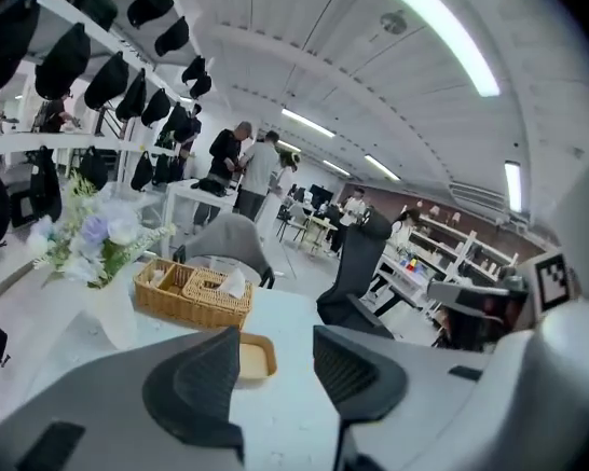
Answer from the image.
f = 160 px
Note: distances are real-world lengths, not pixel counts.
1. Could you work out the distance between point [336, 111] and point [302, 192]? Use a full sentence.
A straight line from point [336, 111] to point [302, 192] would be 2.59 m long.
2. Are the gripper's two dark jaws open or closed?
The jaws are open, with a gap between them.
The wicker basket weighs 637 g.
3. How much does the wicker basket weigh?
637 g
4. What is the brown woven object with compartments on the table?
It is a wicker basket, with a white tissue sticking out of it.
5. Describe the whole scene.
This is a bright indoor workspace with long ceiling lights, where several people stand around tables in the background. In front is a white table with flowers, a woven basket and a small tray, with chairs behind it. Black caps hang in rows on the left, and shelves line the right side.
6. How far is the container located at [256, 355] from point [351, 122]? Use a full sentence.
The actual distance between the container located at [256, 355] and point [351, 122] is close to 4.14 m.
